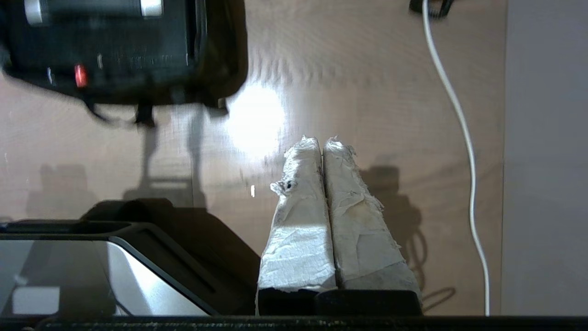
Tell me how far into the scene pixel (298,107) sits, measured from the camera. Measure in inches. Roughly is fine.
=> Estimated at 22 in.
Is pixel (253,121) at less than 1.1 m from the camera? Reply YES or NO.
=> YES
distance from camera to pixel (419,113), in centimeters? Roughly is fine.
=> It's roughly 55 cm from the lens.
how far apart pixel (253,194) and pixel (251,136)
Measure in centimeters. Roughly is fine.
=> The distance is about 11 cm.
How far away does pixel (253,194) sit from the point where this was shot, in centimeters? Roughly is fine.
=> 58 cm, roughly.
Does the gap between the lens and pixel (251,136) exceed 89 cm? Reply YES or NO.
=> NO
